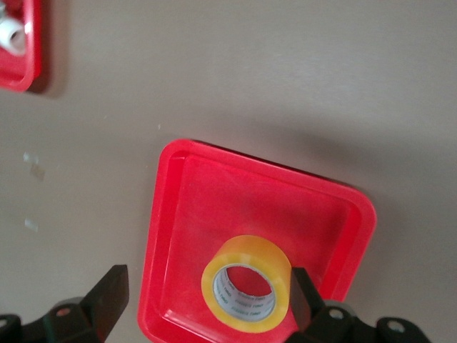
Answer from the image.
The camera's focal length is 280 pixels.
**Question:** How far do the fingertips need to slide left or right to match up with the tape near (246, 312) (cm)? A rough figure will do.
**Answer:** right 3

**Question:** how far forward must the claw go to be level with the tape near (246, 312)
Give it in cm. A rough figure will do. Leave out the unit.
**Answer:** 18

